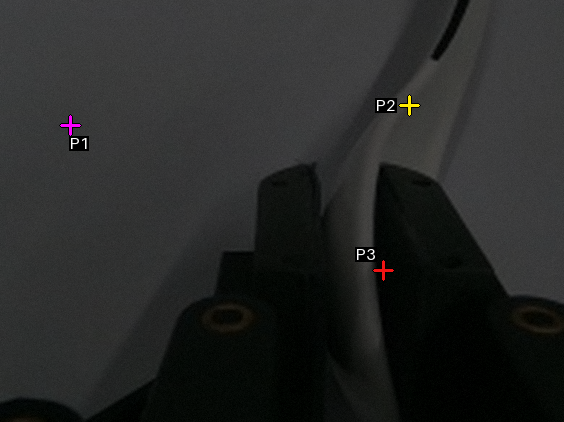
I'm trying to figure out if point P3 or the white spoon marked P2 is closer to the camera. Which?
Closer: point P3

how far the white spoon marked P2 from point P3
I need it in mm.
I get 42 millimetres.

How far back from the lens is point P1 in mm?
About 128 millimetres.

